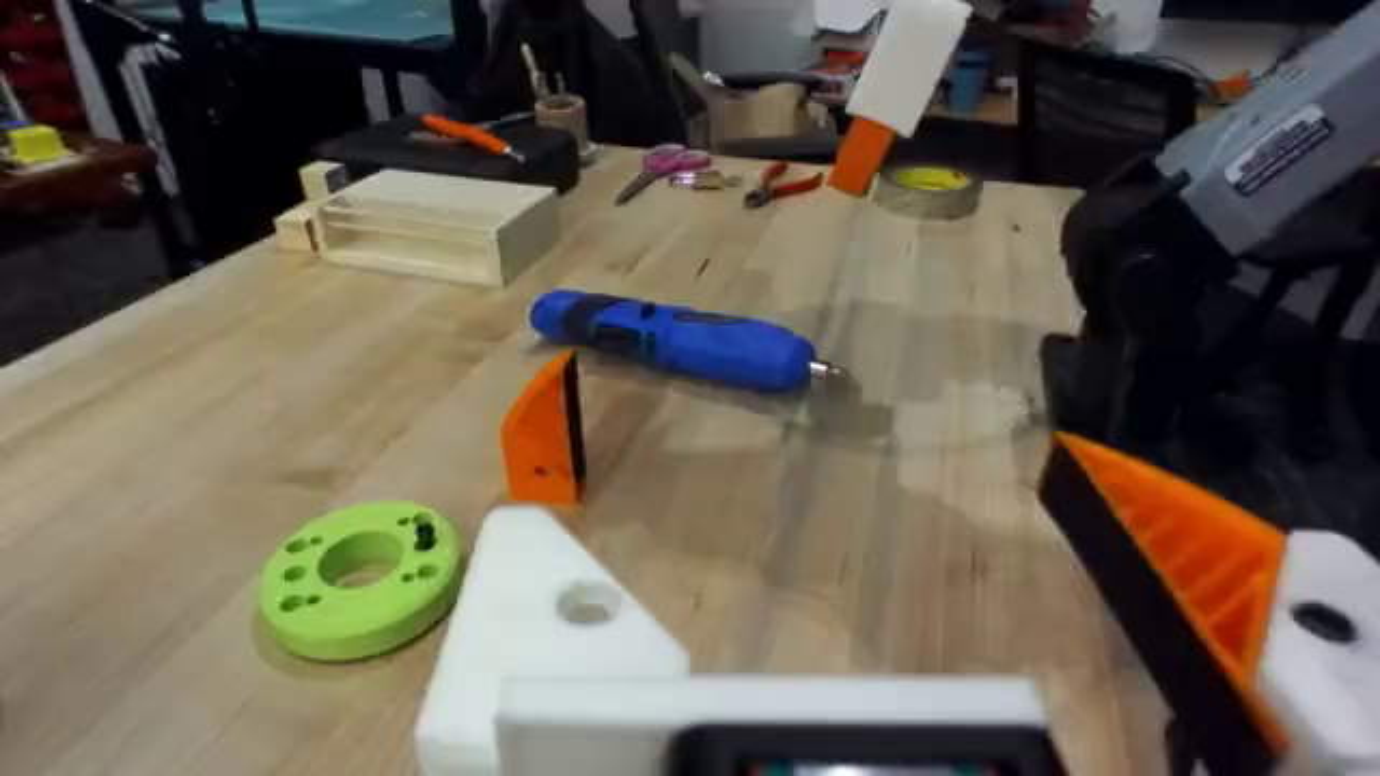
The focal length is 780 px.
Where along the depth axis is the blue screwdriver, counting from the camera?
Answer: That's 50.5 centimetres.
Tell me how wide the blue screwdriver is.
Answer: Probably around 4.2 centimetres.
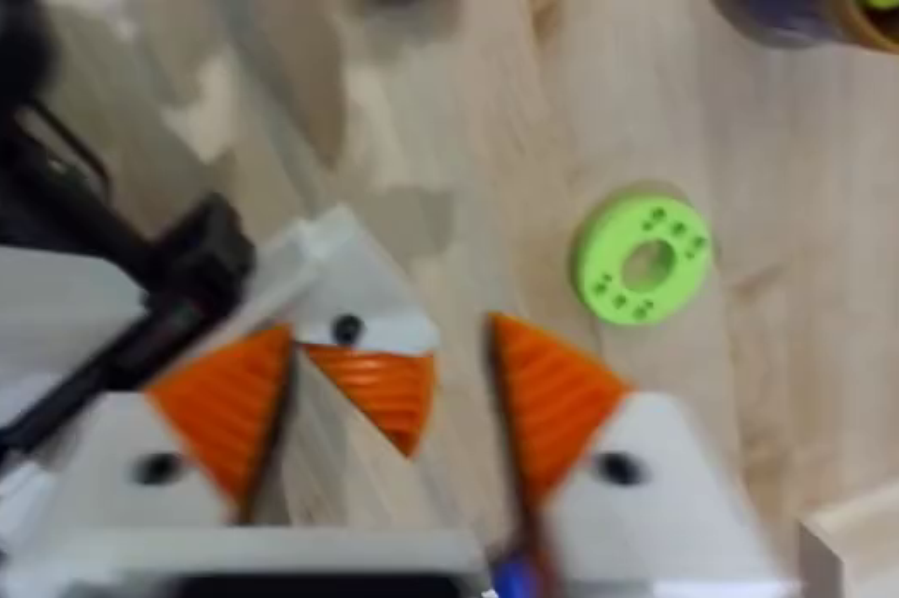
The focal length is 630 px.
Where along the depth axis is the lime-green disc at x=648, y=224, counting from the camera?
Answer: That's 39.2 centimetres.
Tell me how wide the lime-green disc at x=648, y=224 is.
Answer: Probably around 9.2 centimetres.
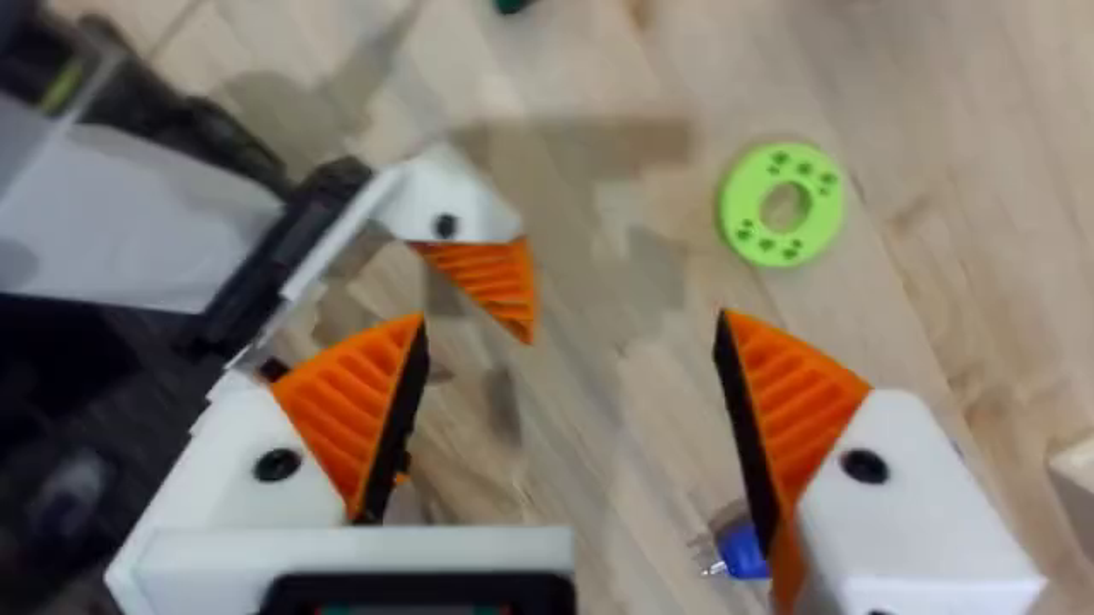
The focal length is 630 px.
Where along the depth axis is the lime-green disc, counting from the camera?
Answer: That's 43.5 centimetres.
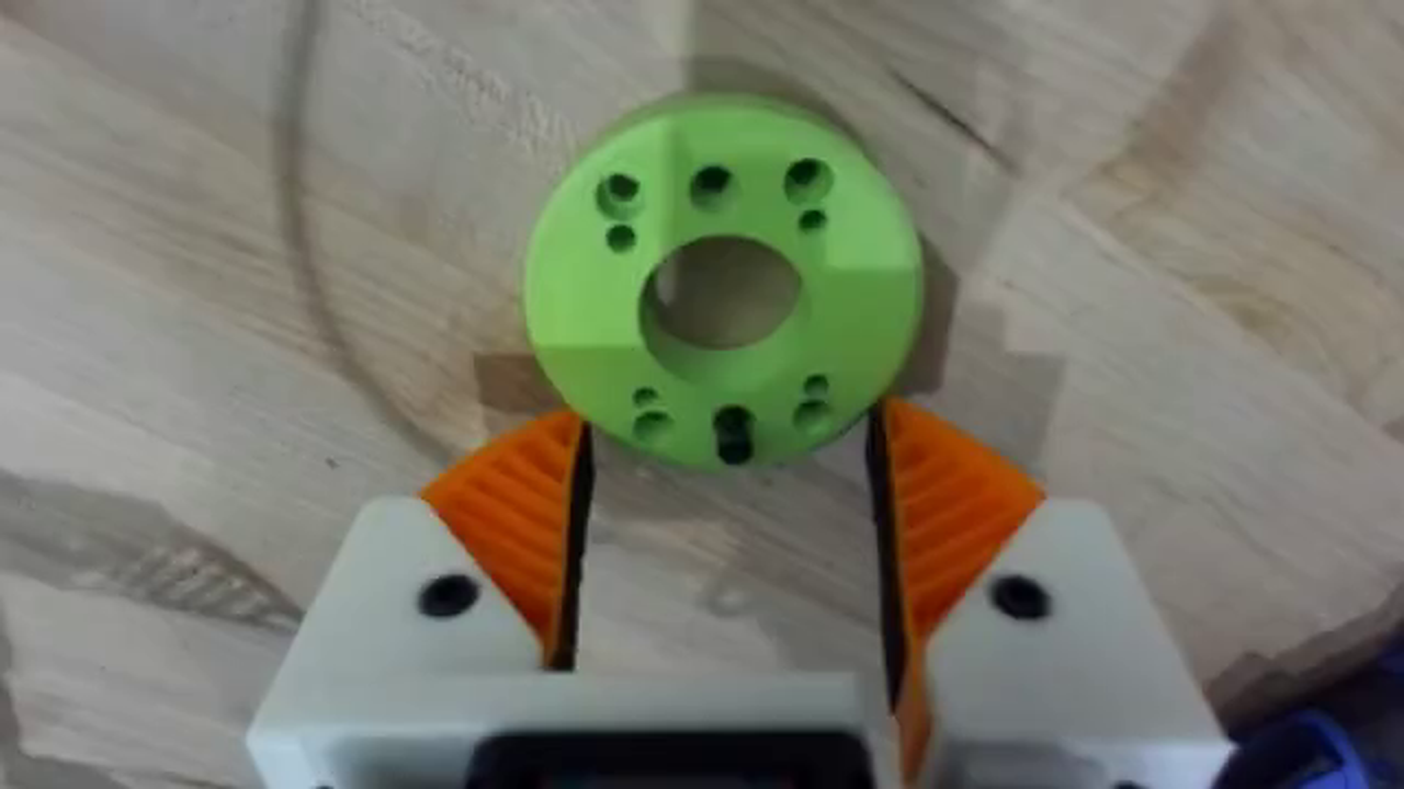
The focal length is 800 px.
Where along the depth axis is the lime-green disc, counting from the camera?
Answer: That's 16.0 centimetres.
